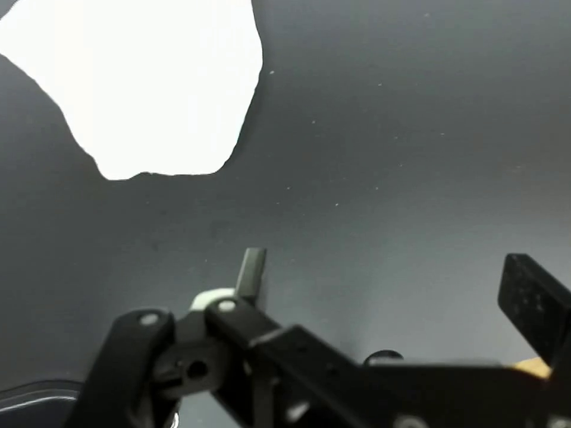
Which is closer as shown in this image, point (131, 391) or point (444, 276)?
point (131, 391)

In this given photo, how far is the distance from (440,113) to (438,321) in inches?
11.39

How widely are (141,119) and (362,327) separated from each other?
1.194 feet

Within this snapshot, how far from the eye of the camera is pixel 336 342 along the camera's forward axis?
22.08 inches

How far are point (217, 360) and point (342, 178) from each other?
34.1 centimetres

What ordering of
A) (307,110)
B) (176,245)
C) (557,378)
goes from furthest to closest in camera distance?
(176,245)
(307,110)
(557,378)

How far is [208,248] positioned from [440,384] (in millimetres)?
387

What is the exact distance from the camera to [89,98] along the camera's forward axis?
36.1 cm

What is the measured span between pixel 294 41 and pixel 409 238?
0.25 meters

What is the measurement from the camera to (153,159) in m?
0.40

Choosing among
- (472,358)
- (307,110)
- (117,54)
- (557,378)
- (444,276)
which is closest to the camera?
(557,378)

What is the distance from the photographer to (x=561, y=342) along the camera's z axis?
123mm

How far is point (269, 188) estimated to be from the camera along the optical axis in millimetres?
432

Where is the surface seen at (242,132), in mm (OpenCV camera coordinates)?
(-39, -74, 398)

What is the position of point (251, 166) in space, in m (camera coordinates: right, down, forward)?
(-0.032, -0.045, 0.417)

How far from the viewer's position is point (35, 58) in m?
0.34

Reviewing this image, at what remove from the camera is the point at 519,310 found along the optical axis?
0.14 metres

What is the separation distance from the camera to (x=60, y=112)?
36.7 cm

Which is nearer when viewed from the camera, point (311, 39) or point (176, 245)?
point (311, 39)

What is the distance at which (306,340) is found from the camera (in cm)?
9.4

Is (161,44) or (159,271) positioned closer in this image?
(161,44)

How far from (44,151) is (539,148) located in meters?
0.48

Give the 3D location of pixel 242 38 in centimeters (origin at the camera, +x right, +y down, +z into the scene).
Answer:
(-3.4, -14.2, 35.4)
